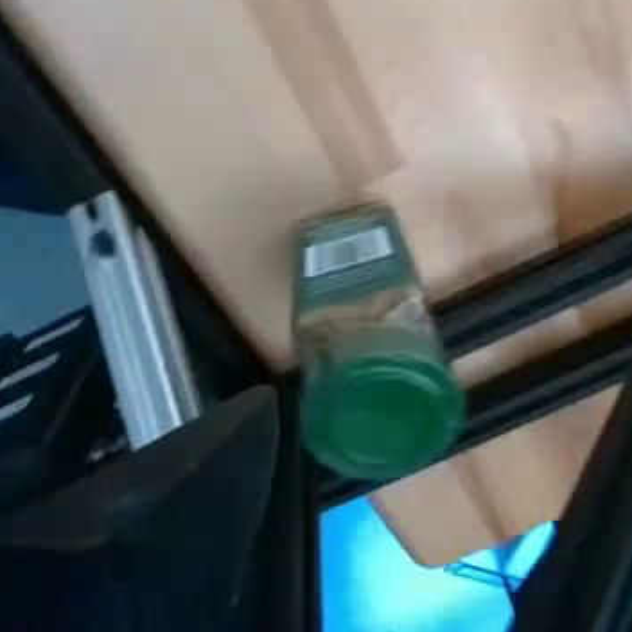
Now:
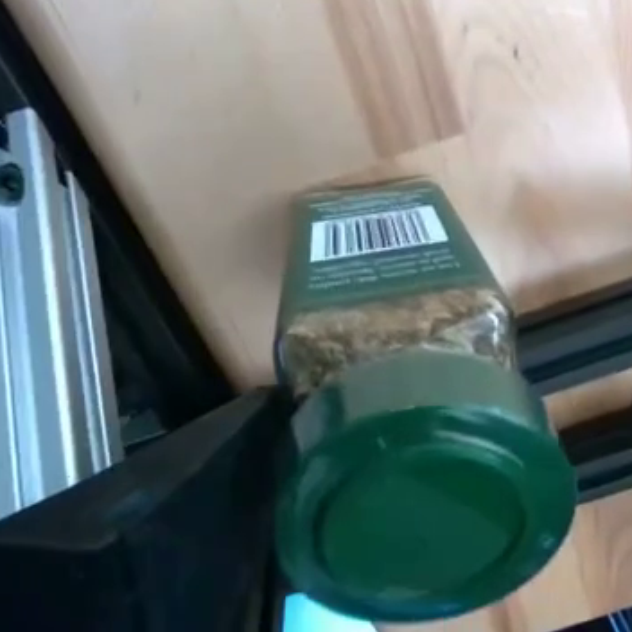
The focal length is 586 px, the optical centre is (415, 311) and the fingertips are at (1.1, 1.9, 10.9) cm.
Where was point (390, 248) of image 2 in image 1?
[356, 262]
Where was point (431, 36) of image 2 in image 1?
[372, 106]
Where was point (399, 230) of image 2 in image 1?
[361, 248]
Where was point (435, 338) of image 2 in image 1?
[381, 318]
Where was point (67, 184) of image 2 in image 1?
[139, 236]
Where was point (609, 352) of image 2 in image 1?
[536, 306]
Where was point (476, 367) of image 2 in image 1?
[402, 332]
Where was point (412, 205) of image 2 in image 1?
[370, 228]
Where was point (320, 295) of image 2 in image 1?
[313, 299]
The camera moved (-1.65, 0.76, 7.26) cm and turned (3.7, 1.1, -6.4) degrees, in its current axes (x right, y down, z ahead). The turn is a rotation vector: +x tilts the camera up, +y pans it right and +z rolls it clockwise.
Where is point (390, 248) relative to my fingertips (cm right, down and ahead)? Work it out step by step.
Same point in image 1: (356, 262)
Lens distortion: small
With the camera's turn undone = (356, 262) rotated by (-3.7, -1.1, 6.4) degrees = (349, 293)
Disparity in y = 293 - 248 = 45 px
Pixels from centre = 293 - 311 = -18 px
Depth = (focal length × move down - pixels from centre × move ahead) / disparity = (586 × 0.76 - (-18) × 7.26) / 45 = (445.36 - (-130.68)) / 45 = 576.04 / 45 = 12.8 cm
Right of the camera = (x - centre x) × depth / focal length = (390 - 415) × 12.8 / 586 = -0.5 cm
Down from the camera = (y - centre y) × depth / focal length = (248 - 311) × 12.8 / 586 = -1.4 cm
From the fingertips = (right, down, depth) - fingertips = (-0.5, -1.4, 12.8) - (1.1, 1.9, 10.9) = (-1.6, -3.3, 1.9) cm
Is that point where the fingertips would close? no
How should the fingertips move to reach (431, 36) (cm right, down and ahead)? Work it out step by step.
Same point in image 1: (372, 106)
Lens distortion: small
With the camera's turn undone = (372, 106) rotated by (-3.7, -1.1, 6.4) degrees = (382, 143)
Disparity in y = 143 - 36 = 107 px
Pixels from centre = 143 - 311 = -168 px
Depth = (focal length × move down - pixels from centre × move ahead) / disparity = (586 × 0.76 - (-168) × 7.26) / 107 = (445.36 - (-1219.68)) / 107 = 1665.04 / 107 = 15.6 cm
Right of the camera = (x - centre x) × depth / focal length = (431 - 415) × 15.6 / 586 = 0.4 cm
Down from the camera = (y - centre y) × depth / focal length = (36 - 311) × 15.6 / 586 = -7.3 cm
From the fingertips = (right, down, depth) - fingertips = (0.4, -7.3, 15.6) - (1.1, 1.9, 10.9) = (-0.7, -9.2, 4.7) cm
Is that point where the fingertips would close? no
